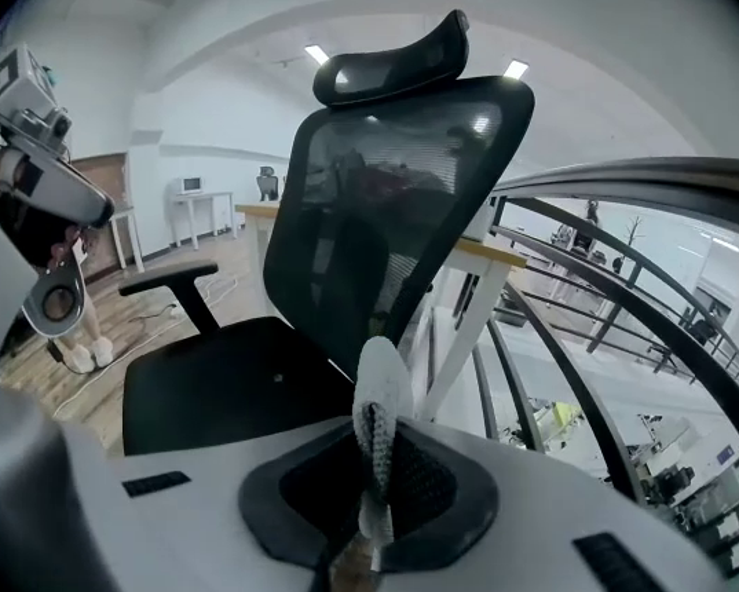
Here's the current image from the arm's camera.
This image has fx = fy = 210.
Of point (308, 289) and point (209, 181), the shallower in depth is point (308, 289).
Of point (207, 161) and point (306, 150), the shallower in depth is point (306, 150).
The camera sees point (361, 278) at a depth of 32.1 centimeters.
